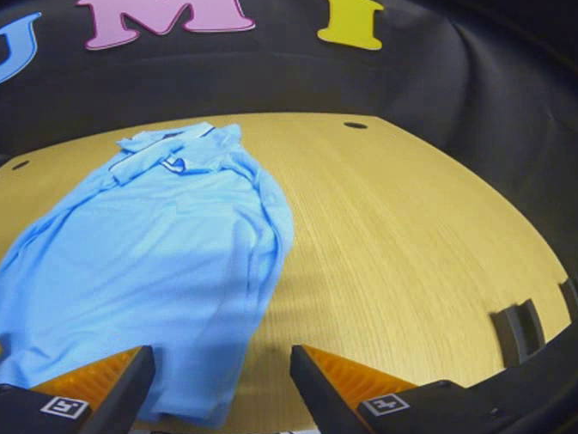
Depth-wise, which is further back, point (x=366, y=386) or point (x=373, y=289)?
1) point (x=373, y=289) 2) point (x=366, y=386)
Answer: 1
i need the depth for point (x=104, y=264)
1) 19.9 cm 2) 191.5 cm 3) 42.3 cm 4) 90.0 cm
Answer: 1
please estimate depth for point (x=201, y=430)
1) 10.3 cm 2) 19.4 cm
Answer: 1
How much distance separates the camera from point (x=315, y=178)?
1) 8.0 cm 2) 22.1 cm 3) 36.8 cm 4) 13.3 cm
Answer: 3
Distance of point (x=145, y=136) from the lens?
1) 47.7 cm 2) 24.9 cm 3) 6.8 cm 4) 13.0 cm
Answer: 1
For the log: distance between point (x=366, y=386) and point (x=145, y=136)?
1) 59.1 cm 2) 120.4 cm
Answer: 1
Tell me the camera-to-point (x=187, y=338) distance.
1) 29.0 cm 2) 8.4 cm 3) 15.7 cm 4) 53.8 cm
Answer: 3
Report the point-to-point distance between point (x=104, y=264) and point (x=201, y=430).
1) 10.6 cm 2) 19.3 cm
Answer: 2
